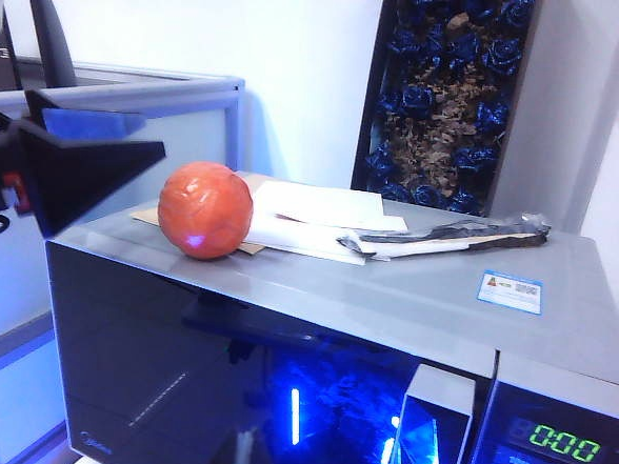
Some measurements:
**Reading the camera's view from left to right, is the gripper reached before the orange near (205, 208)?
(a) yes
(b) no**
(b) no

**Someone sharing the camera's viewpoint is told to glance toward the orange near (205, 208). With 12 o'clock straight ahead, should they glance nearer 3 o'clock or 9 o'clock?
(a) 9 o'clock
(b) 3 o'clock**
(a) 9 o'clock

